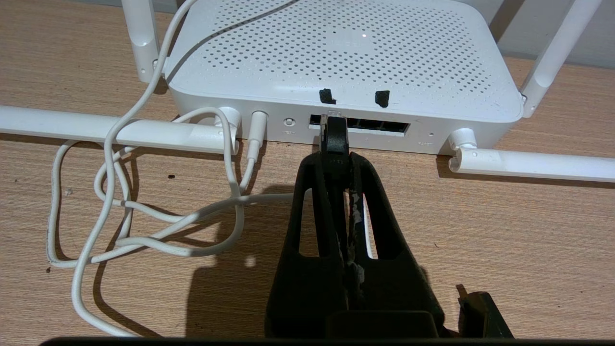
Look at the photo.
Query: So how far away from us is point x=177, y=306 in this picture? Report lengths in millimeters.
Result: About 136 mm from the camera.
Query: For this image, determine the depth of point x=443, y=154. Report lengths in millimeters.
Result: Maybe 193 mm.
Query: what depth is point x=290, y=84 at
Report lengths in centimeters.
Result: That's 16.6 cm.
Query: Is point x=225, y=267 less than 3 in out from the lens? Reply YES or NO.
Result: NO
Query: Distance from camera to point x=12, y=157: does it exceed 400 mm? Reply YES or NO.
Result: NO
